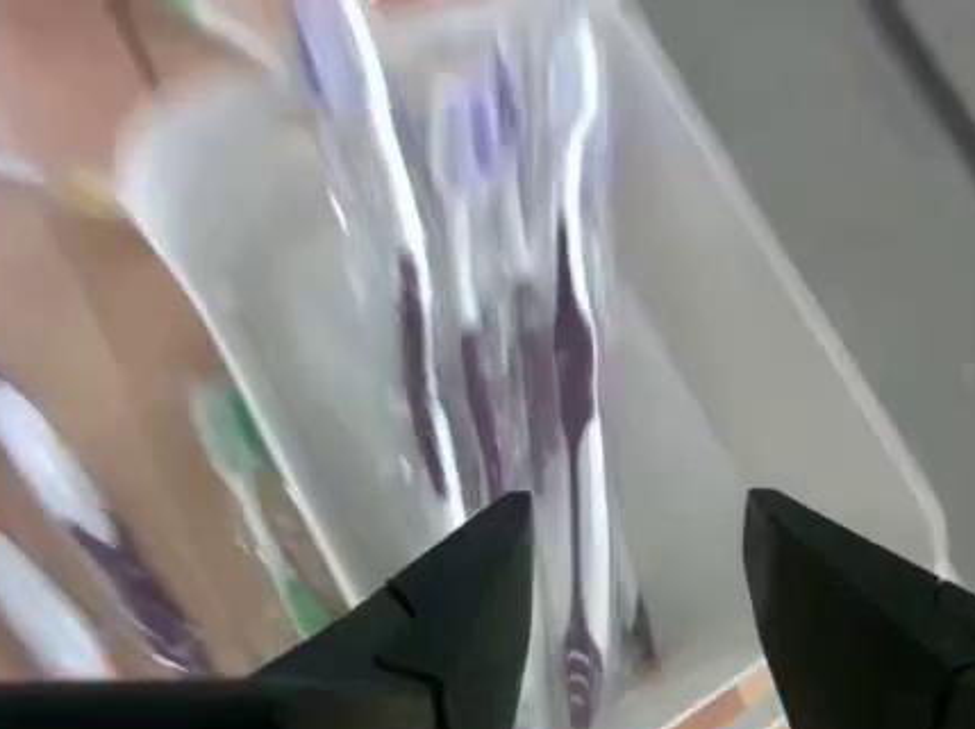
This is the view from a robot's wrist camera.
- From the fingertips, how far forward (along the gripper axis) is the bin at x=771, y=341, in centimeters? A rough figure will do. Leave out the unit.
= 10
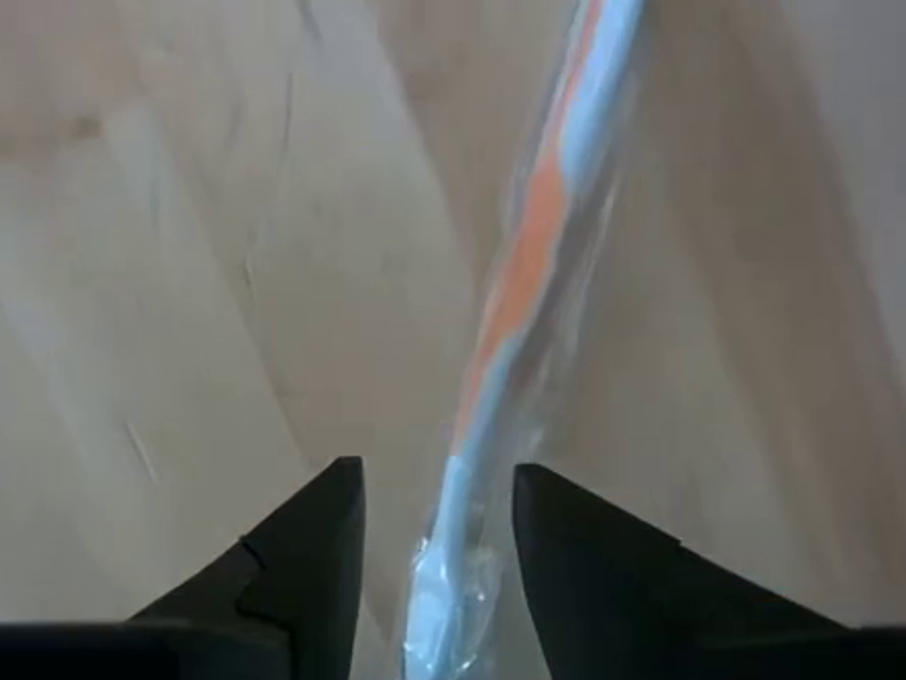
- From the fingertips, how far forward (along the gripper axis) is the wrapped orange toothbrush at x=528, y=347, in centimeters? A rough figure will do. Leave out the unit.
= 3
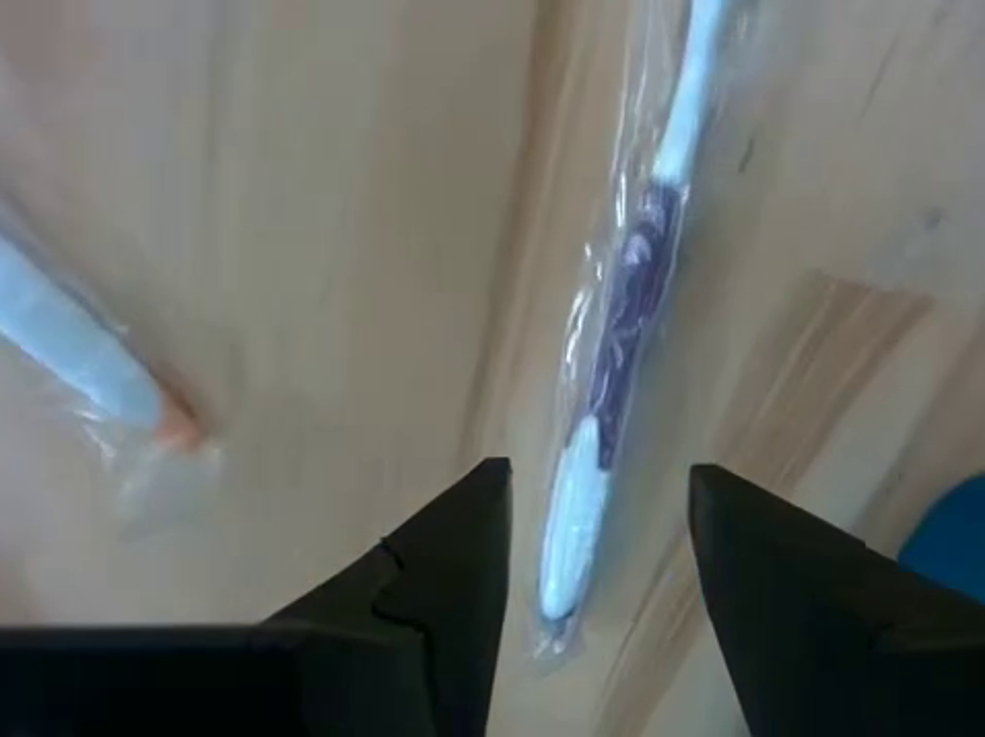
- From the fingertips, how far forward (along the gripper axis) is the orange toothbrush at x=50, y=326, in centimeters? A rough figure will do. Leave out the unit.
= 3
